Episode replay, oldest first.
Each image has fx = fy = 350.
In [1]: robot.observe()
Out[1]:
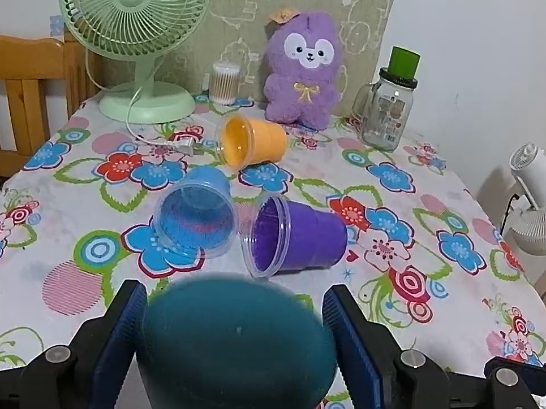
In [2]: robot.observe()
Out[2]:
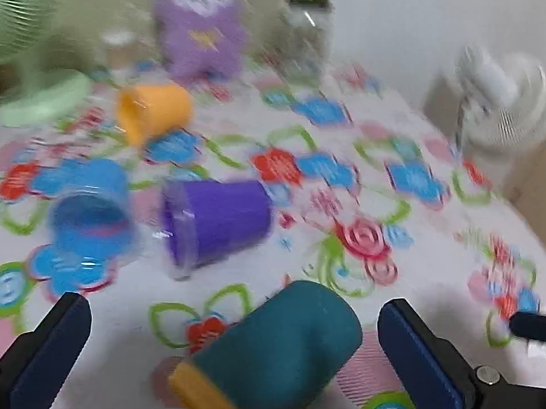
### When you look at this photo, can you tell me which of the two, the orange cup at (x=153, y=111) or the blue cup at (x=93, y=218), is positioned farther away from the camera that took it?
the orange cup

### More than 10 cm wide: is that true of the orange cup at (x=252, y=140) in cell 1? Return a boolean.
false

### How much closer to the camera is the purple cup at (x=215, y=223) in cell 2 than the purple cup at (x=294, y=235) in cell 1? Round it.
4 cm

